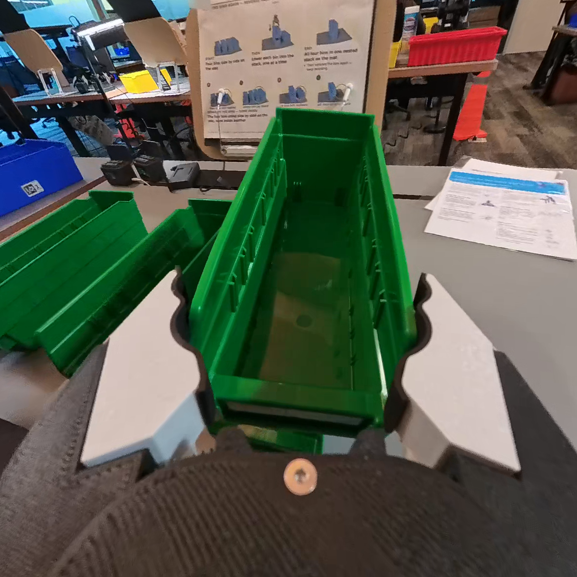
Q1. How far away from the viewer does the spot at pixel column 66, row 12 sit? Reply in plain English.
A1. Maybe 5157 mm.

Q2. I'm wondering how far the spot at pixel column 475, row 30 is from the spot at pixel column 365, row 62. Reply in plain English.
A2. About 1487 mm.

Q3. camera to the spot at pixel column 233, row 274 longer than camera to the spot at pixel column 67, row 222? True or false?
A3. False.

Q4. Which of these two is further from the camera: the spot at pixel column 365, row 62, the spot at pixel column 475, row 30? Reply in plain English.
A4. Looks like the spot at pixel column 475, row 30.

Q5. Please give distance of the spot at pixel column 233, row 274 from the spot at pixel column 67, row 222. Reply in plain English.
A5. 507 mm or so.

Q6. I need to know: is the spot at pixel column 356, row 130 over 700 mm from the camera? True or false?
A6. False.

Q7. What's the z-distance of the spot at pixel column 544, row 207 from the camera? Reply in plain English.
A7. 485 mm, roughly.

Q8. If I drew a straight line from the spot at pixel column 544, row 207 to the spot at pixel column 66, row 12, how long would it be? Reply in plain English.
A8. I get 8109 mm.

